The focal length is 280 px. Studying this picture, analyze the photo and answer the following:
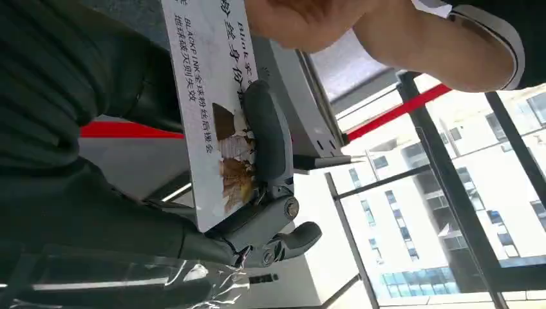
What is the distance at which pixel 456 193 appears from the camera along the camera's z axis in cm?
287.4

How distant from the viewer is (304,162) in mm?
1130

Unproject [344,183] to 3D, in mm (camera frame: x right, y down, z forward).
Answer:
(995, 388, 3931)

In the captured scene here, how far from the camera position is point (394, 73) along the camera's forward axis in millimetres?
3618

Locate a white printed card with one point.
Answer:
(208,96)

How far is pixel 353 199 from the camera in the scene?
12.759 ft

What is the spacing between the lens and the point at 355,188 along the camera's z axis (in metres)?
3.853

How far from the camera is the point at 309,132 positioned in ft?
3.979

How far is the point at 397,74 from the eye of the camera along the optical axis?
3609 mm

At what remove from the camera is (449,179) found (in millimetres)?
2910
